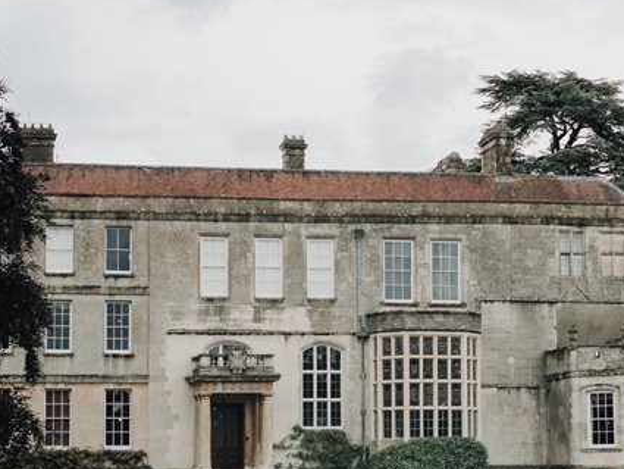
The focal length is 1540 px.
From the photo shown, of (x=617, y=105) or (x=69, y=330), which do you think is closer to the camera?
(x=69, y=330)

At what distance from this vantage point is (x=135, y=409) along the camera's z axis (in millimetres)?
44638

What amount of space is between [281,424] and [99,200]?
8.37 m

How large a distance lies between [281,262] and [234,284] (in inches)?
60.5

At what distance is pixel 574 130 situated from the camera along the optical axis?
204ft

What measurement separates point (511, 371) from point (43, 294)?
19046mm

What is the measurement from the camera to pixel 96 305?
4491 cm

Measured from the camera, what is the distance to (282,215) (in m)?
45.7

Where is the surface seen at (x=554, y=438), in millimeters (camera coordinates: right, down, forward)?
(7171, 6039, 45251)

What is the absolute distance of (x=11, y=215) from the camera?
29.4 metres

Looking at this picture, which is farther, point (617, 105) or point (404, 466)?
point (617, 105)

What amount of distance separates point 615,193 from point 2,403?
2515cm

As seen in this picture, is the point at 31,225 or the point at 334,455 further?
the point at 334,455

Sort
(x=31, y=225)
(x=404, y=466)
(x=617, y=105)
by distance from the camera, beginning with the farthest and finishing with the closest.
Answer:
(x=617, y=105), (x=404, y=466), (x=31, y=225)

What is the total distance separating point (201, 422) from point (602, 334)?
40.8 feet

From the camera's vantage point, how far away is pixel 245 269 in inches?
1787

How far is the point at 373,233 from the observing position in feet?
151

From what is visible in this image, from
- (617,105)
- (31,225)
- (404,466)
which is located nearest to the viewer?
(31,225)

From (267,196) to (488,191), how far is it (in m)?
7.01

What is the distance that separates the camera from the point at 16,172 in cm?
2960

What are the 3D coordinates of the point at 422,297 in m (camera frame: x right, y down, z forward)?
(3.28, 1.88, 45.81)

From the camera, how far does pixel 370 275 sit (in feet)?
150

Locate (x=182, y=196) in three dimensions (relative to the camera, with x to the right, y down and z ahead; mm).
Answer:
(-3778, -1113, 45349)
